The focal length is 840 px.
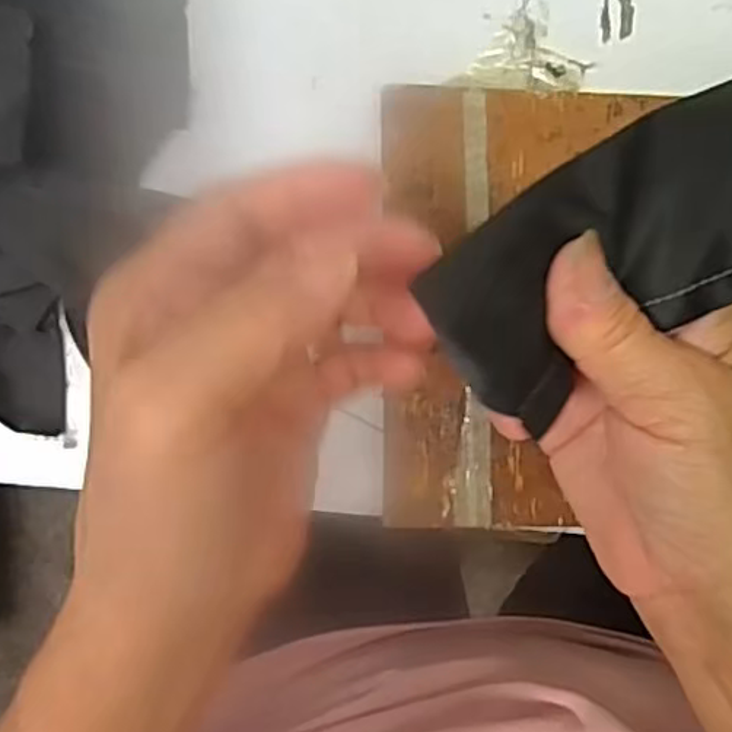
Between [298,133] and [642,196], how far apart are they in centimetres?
18.3

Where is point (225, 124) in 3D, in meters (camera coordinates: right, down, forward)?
(-0.052, -0.095, 0.363)

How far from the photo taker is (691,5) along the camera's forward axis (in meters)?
0.348

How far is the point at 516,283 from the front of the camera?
20.2 cm

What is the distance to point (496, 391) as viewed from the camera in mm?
204

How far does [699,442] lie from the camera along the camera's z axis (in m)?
0.196

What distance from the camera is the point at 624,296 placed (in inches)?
8.31

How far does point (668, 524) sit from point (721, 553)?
0.050 ft

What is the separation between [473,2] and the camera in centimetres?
35.4

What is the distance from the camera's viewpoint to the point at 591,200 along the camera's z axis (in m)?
0.207

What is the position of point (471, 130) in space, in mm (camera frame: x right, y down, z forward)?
(45, -93, 344)

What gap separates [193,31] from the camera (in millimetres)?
365

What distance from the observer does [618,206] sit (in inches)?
8.29

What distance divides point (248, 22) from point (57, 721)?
27.1 cm

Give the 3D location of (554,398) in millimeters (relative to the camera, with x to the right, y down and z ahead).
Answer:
(50, 9, 212)
